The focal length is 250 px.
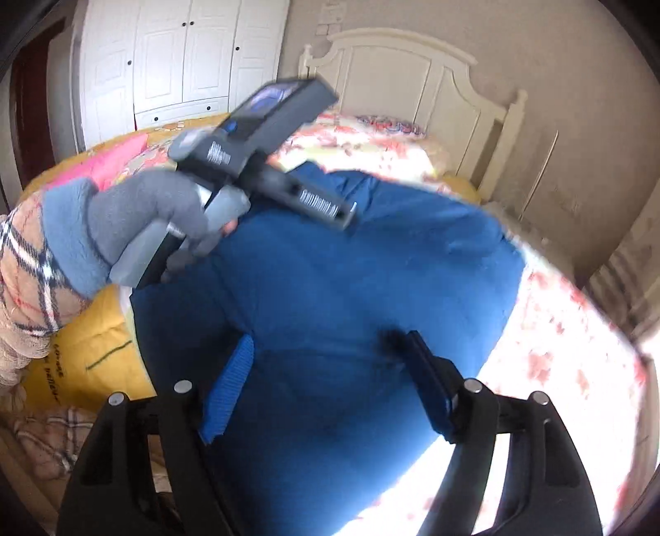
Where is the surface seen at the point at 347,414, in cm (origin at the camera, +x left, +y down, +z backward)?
(-0.7, 6.0, -9.4)

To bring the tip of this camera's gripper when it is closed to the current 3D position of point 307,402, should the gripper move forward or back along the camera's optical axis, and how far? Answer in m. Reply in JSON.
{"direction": "back", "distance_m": 0.032}

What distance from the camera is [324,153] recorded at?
16.66 inches

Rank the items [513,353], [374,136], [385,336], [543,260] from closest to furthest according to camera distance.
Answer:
1. [385,336]
2. [513,353]
3. [543,260]
4. [374,136]

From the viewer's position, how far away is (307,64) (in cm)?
142.3

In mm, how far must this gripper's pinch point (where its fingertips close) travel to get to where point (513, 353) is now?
248

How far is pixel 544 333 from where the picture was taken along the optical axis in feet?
0.850

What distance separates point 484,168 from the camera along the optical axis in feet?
3.124

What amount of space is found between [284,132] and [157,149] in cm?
43.0

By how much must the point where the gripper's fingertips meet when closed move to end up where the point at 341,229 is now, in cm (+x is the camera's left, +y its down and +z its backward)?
(-0.7, -6.6, -4.9)

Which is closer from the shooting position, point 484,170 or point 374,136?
point 374,136

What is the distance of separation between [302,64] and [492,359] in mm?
2087

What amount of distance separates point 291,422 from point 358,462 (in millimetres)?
33

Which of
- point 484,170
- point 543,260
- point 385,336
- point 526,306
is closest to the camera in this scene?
point 385,336

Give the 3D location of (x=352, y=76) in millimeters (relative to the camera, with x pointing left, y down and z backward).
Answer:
(-140, -1212, -1236)

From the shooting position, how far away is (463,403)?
0.064 meters

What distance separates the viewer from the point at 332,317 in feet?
0.398

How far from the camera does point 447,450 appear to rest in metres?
0.157

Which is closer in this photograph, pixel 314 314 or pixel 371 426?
pixel 371 426

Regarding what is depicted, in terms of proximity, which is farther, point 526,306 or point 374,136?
point 374,136

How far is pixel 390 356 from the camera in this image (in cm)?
11.0

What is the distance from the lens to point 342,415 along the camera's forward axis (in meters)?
0.093

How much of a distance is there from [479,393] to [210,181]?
17.6 centimetres

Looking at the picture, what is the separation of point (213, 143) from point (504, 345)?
342mm

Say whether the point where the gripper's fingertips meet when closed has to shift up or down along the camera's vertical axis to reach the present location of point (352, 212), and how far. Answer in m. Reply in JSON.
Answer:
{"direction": "up", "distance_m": 0.079}

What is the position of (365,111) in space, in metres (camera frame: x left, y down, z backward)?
(-0.216, -0.954, -1.300)

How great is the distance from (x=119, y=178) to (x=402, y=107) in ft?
4.303
